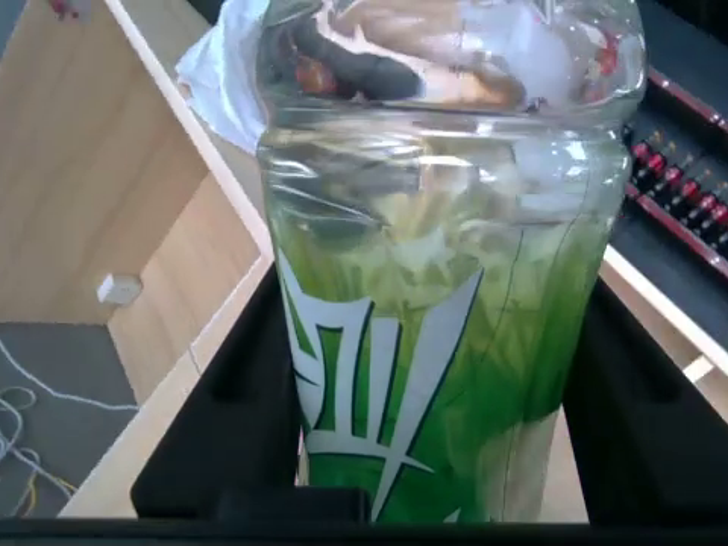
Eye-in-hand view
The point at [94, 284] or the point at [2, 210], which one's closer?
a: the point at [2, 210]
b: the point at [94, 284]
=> a: the point at [2, 210]
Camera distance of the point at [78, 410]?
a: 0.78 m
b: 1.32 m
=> b: 1.32 m
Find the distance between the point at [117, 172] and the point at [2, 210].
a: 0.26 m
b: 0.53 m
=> a: 0.26 m
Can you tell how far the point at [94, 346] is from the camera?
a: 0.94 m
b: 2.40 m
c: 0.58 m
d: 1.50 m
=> d: 1.50 m
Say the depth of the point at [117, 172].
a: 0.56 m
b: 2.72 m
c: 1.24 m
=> c: 1.24 m
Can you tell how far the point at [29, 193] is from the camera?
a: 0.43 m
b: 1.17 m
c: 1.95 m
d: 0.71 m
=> b: 1.17 m
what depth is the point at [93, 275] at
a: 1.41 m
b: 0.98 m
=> a: 1.41 m
